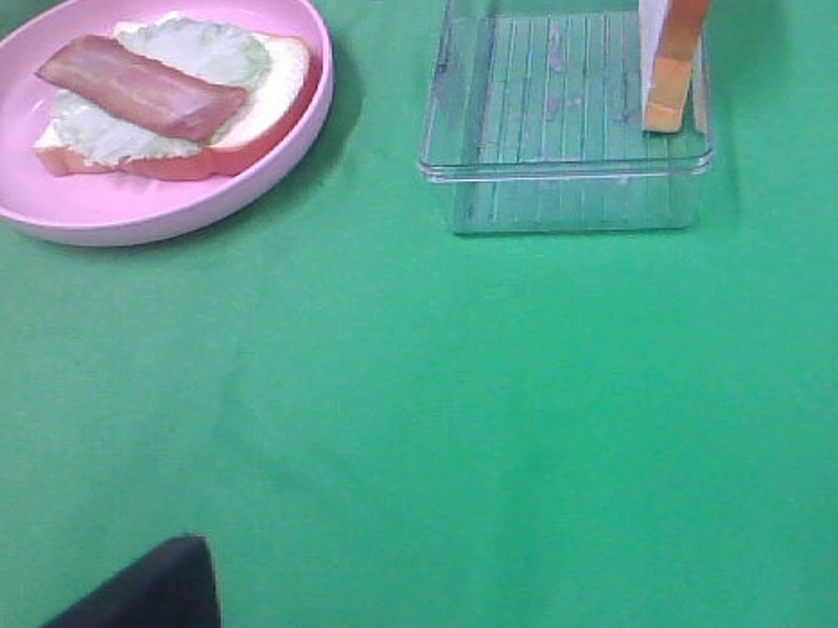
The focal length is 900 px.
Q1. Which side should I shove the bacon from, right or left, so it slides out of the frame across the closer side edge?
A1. right

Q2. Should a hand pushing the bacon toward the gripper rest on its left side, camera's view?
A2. yes

